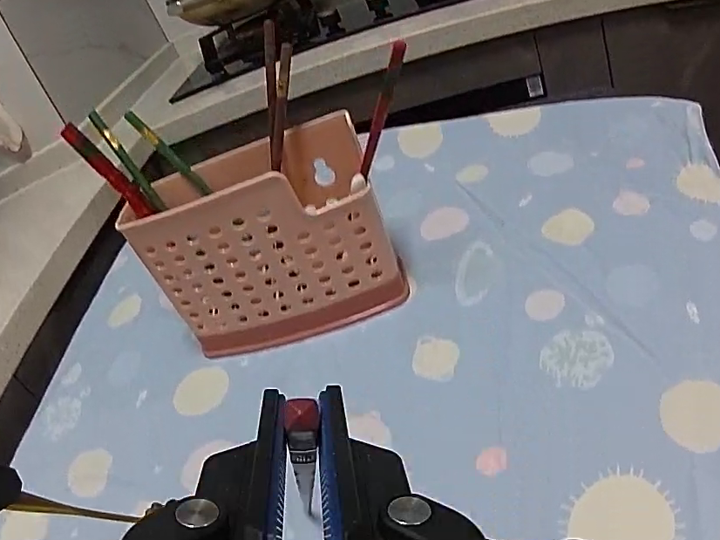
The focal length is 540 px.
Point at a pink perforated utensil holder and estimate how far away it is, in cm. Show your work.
Position in the image: (259, 272)
Endpoints: (158, 282), (378, 205)
Apparent span = √((378 − 158)² + (282 − 205)²) = 233 px
Physical span ≈ 18.0 cm
Distance = focal length × physical span / apparent span = 540 × 18.0 / 233 = 41.7 cm
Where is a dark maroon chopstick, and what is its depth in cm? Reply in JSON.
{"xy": [399, 48], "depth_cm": 29.2}
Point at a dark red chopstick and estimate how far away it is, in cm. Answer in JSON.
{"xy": [71, 134], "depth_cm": 39.3}
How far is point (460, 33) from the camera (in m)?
0.73
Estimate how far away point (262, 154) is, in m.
0.41
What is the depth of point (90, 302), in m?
0.69
